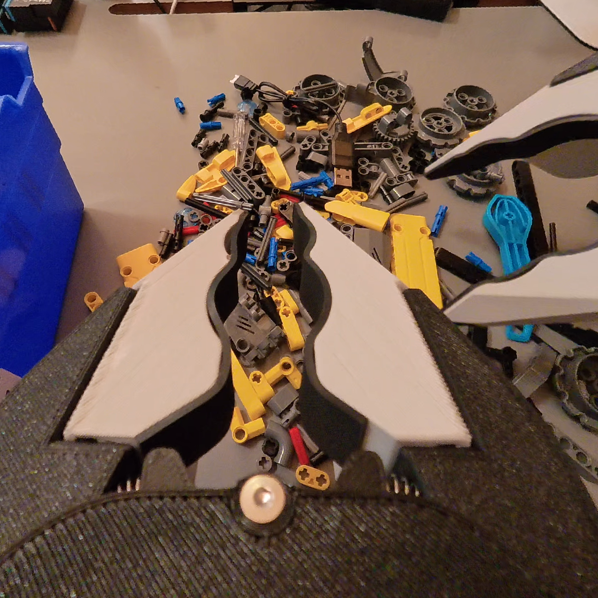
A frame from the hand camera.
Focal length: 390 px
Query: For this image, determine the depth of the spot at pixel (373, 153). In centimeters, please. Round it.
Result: about 26 centimeters
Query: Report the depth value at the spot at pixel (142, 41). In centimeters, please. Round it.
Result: about 31 centimeters
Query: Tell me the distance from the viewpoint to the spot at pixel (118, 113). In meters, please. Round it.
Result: about 0.27 meters
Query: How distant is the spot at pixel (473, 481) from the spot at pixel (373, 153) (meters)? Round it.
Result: about 0.24 meters
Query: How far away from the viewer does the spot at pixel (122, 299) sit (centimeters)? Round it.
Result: about 9 centimeters
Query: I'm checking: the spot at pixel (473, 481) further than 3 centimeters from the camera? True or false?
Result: true
